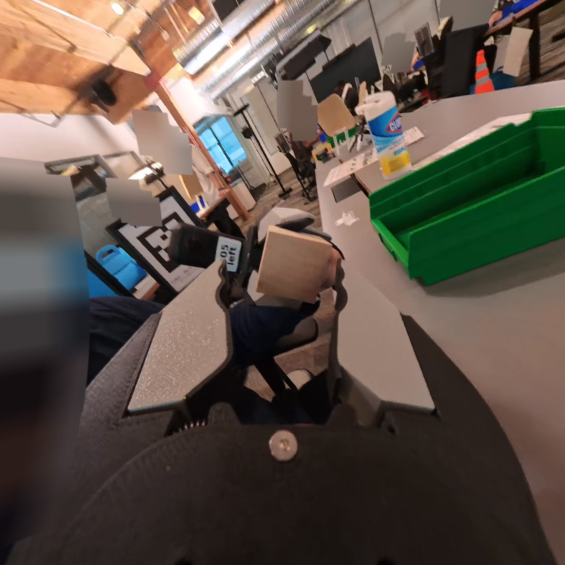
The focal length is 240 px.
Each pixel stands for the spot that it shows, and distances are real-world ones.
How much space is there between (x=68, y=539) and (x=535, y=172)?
0.662 m

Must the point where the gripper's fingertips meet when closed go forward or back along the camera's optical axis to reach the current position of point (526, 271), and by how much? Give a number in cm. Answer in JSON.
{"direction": "forward", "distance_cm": 14.0}

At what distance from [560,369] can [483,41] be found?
4.753 meters

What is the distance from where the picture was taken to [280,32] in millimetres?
4720

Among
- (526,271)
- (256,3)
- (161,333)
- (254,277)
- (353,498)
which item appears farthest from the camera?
(256,3)

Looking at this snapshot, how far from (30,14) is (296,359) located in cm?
431.3

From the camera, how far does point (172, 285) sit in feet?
2.677

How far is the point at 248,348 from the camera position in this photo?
0.448 metres

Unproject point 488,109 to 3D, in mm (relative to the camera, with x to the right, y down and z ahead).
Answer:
(699, -586, 804)

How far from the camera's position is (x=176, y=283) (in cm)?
82.0

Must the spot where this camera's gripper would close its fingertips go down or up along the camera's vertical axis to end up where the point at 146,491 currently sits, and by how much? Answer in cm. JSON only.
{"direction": "down", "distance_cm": 5.2}

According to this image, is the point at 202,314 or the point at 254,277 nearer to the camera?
the point at 202,314

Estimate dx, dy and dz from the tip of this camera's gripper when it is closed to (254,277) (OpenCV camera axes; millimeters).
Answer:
(-26, 9, 73)

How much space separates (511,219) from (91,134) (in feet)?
18.434

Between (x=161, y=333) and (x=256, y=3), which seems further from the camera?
(x=256, y=3)

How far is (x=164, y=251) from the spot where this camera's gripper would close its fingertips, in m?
0.757

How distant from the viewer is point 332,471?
0.046 metres

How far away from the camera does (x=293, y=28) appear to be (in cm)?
478.3

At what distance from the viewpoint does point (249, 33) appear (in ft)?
14.296

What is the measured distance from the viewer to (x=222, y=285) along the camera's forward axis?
0.107m

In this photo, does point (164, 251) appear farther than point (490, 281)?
Yes

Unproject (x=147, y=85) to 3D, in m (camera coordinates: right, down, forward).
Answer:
(-2.324, -3.406, 4.093)

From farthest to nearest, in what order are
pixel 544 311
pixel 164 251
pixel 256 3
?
pixel 256 3 > pixel 164 251 > pixel 544 311

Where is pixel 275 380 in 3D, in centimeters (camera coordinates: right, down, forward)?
(-1.7, 24.7, 59.5)

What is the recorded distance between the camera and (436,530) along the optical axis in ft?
0.129

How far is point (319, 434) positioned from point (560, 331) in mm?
315

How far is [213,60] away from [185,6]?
1.269 meters
